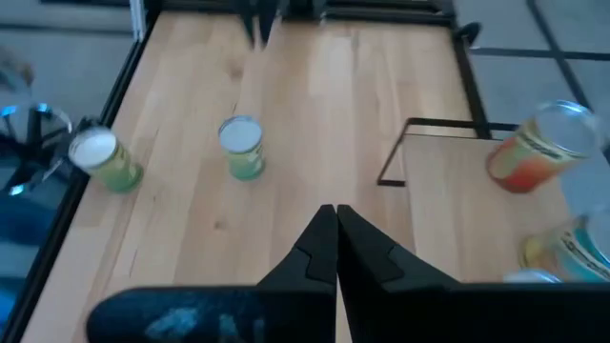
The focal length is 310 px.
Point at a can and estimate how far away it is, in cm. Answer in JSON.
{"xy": [240, 131], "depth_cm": 48.2}
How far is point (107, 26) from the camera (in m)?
1.94
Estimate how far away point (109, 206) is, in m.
0.52
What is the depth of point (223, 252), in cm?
48.8
